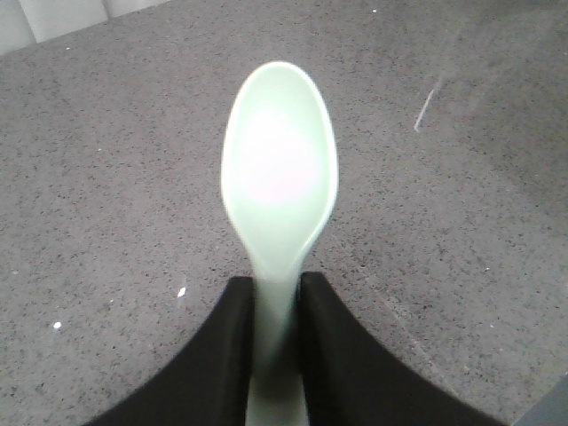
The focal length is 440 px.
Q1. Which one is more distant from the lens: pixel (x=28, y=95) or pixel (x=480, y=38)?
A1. Pixel (x=480, y=38).

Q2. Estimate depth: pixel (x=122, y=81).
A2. Roughly 52.4cm.

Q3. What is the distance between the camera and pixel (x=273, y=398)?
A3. Roughly 11.5cm.

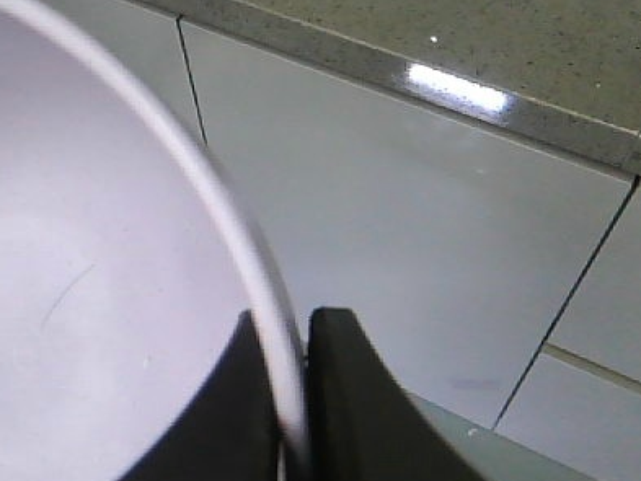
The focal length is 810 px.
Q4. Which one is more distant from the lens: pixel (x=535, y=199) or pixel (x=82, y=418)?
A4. Pixel (x=535, y=199).

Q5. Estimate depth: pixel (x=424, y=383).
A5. Roughly 115.6cm.

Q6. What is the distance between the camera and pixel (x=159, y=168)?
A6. Roughly 14.0cm.

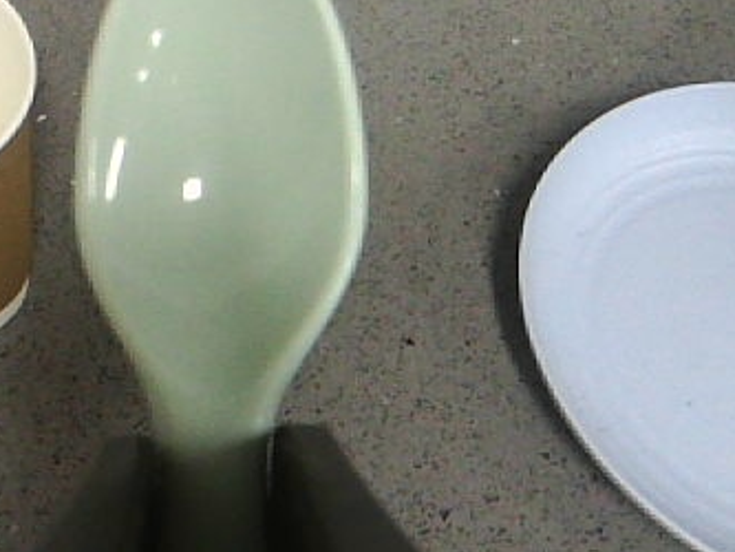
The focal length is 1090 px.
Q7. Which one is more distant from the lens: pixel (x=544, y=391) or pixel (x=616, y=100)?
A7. Pixel (x=616, y=100).

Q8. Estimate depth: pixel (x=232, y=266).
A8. Roughly 12.3cm.

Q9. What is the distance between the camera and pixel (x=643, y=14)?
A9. Roughly 54.9cm.

